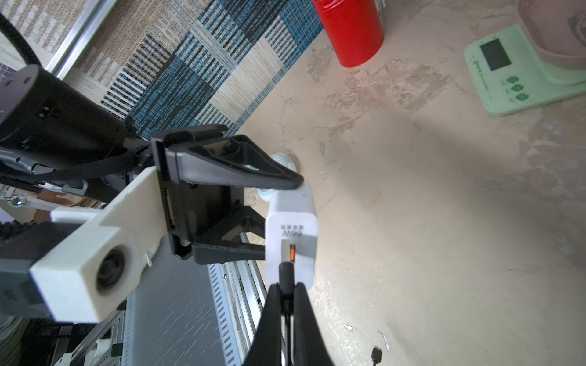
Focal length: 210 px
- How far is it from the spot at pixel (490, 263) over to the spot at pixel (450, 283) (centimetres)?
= 4.9
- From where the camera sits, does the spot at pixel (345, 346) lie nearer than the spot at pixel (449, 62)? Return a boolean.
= True
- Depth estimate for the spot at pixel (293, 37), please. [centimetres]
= 66.1
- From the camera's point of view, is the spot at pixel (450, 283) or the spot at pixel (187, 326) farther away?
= spot at pixel (187, 326)
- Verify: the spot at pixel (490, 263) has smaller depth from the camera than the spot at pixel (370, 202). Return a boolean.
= True
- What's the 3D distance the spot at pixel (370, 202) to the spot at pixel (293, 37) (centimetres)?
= 57.3
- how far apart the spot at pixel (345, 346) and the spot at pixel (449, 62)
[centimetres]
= 46.5
